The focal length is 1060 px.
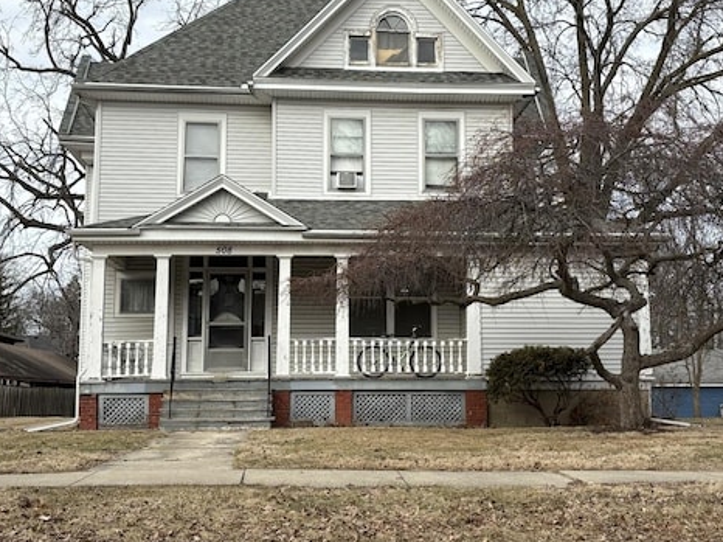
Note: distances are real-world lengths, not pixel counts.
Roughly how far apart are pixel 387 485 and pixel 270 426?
9545 mm

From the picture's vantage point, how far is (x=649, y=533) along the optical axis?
8115mm

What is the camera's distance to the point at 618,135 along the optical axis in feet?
49.8

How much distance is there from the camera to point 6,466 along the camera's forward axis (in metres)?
11.8

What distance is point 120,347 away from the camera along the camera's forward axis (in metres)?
20.3

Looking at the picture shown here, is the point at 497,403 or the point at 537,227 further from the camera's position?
the point at 497,403

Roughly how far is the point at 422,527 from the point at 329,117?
15168 mm

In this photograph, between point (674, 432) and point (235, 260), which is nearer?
point (674, 432)

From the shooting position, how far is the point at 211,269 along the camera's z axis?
73.1 feet

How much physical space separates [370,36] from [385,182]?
3.21m

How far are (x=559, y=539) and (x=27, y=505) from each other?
4392 millimetres

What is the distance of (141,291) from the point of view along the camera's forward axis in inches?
887

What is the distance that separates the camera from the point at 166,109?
2263 centimetres

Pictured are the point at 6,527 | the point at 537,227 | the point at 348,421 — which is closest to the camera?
the point at 6,527

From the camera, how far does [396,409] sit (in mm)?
20352

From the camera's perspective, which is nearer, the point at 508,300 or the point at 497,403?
the point at 508,300

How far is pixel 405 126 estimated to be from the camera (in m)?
22.6

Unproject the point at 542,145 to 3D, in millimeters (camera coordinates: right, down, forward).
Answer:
(2685, -1866, 15588)

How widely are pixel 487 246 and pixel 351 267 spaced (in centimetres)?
262

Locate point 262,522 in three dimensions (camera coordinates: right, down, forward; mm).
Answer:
(-768, 1962, 8386)

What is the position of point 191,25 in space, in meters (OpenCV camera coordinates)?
(-3.99, -5.76, 24.84)

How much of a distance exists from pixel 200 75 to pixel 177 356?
6027 millimetres

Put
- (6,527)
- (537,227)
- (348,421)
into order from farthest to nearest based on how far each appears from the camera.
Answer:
1. (348,421)
2. (537,227)
3. (6,527)
